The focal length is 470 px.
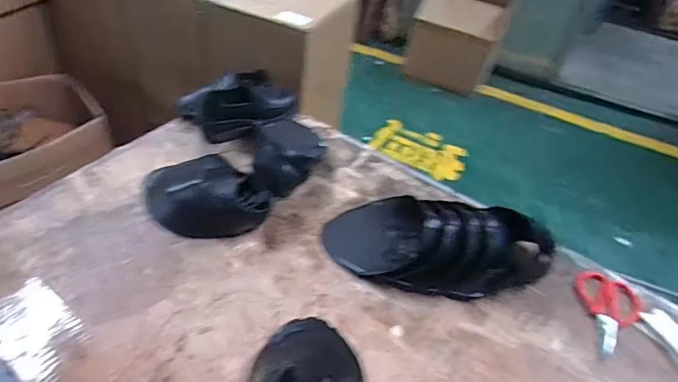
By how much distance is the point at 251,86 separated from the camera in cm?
111.5

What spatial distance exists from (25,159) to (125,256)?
72.4 cm

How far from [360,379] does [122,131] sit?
4.484 ft

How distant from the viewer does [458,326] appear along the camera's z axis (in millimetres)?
803

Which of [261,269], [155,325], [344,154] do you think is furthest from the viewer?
[344,154]

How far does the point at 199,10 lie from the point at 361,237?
2.756 feet

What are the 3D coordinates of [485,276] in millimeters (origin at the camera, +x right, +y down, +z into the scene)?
(253, 149, 856)

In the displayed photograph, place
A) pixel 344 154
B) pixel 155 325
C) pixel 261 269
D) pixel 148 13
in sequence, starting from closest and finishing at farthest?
1. pixel 155 325
2. pixel 261 269
3. pixel 344 154
4. pixel 148 13

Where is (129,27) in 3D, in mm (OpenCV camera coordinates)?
(-677, -530, 1438)

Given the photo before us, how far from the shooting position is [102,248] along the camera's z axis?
0.81 m

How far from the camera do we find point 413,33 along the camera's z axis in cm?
264.8

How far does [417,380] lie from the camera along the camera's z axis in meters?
0.73

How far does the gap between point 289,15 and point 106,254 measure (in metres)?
0.76

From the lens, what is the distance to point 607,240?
2.04 m

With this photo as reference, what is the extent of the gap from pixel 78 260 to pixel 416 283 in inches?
23.52

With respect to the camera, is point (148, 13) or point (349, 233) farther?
point (148, 13)

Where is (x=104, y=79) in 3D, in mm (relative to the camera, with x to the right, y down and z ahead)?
(-833, -397, 1574)

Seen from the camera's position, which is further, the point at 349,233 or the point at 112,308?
the point at 349,233

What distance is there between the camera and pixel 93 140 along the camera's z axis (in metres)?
1.39

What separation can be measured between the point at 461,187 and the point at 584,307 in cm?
150.6

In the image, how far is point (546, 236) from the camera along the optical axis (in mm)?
892

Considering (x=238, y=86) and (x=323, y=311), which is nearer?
(x=323, y=311)

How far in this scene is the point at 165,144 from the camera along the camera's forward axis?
3.256 feet
